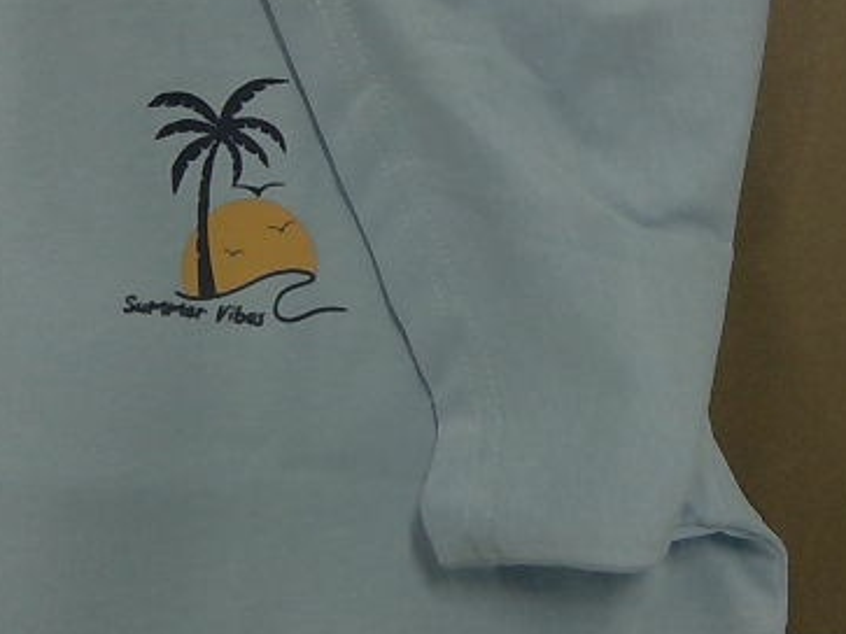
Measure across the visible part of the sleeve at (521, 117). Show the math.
Actual size ≈ 12.0 cm
Endpoints: (308, 103), (746, 133)
Size in the image = √((746 - 308)² + (133 - 103)²) = 439 px
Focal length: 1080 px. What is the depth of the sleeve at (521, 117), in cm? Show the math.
Distance = focal length · actual size / size in the image = 1080 · 12.0 / 439 = 29.5 cm
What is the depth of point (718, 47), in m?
0.295
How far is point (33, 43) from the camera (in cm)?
30.9
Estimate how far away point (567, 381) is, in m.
0.279
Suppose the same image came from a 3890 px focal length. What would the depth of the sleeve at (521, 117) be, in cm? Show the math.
Distance = focal length · actual size / size in the image = 3890 · 12.0 / 439 = 106.3 cm
